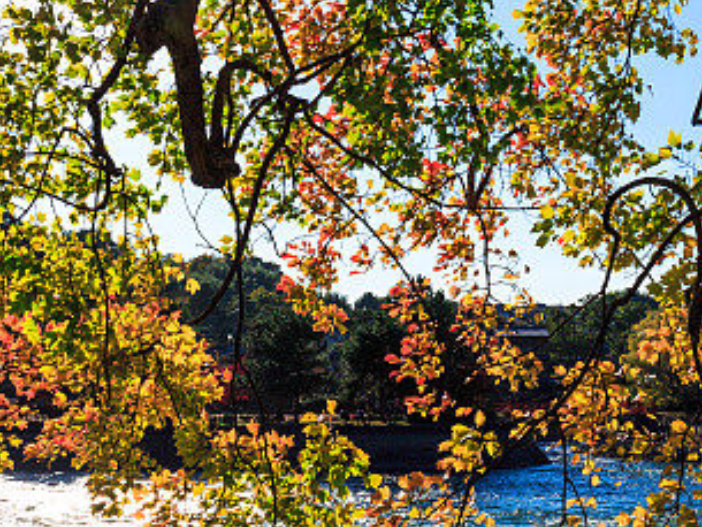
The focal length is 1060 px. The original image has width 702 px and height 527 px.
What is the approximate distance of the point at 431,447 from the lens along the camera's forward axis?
3935 centimetres

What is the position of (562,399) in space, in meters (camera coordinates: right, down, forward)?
(1.02, 0.65, 5.06)

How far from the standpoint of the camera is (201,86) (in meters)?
5.60

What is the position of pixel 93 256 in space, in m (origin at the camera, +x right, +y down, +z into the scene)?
(-1.48, -0.04, 6.15)

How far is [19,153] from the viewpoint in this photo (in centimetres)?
577

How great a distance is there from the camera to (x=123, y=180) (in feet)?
20.3

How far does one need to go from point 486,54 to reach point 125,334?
102 inches

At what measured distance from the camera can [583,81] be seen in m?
7.70

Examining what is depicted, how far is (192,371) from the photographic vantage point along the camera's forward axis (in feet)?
20.2

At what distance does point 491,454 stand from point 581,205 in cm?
152

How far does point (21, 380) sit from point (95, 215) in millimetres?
2227

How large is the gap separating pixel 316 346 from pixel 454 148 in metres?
39.7

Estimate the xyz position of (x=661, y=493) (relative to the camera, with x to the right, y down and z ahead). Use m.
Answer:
(1.42, 1.05, 4.78)

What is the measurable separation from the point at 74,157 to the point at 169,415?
5.04 ft

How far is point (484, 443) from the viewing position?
17.9 ft

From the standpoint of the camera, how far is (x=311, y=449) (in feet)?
18.3

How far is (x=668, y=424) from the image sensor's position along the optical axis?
5.37 meters

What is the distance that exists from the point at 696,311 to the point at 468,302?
2992mm
